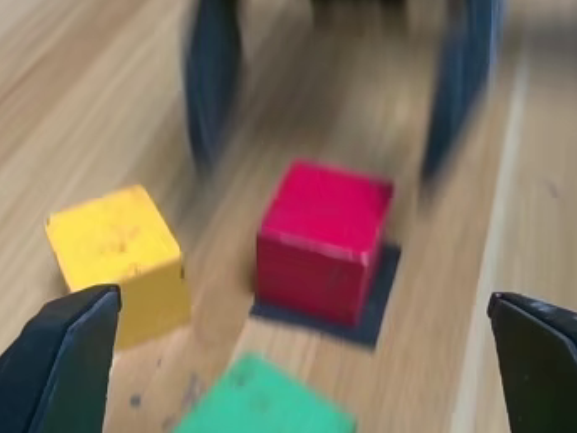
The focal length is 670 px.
Prompt: depth from camera for the spot at (576, 375)
Give it in centimetres. Roughly is fine.
Response: About 9 cm

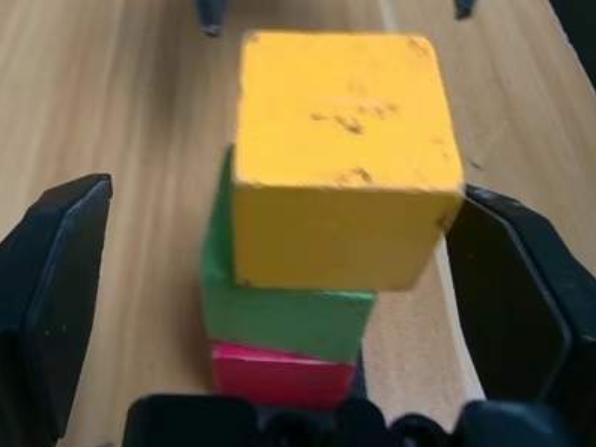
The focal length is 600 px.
Prompt: depth from camera for the spot at (473, 420)
Give it in centimetres. Roughly is fine.
Response: About 7 cm

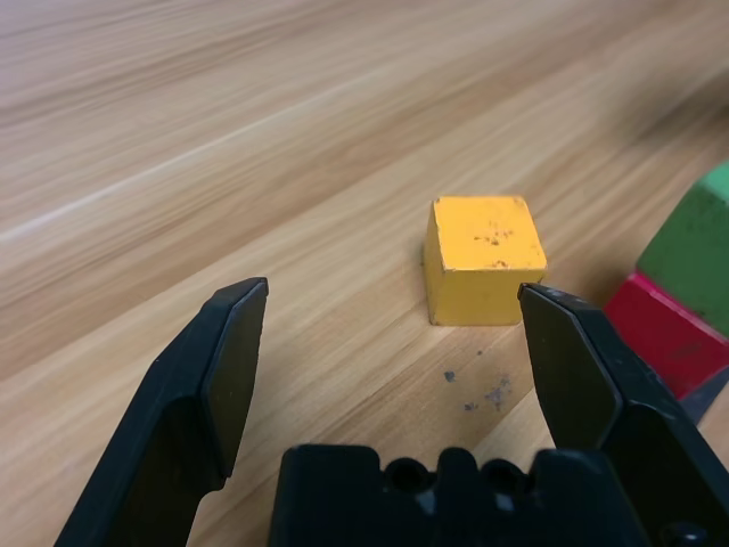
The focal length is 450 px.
Prompt: depth from camera for the spot at (357, 391)
Give it in centimetres. Roughly is fine.
Response: About 17 cm

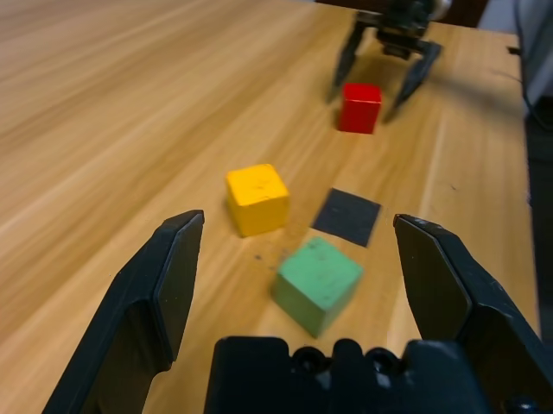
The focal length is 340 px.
Prompt: depth from camera for the spot at (333, 52)
Give it in centimetres. Roughly is fine.
Response: About 55 cm

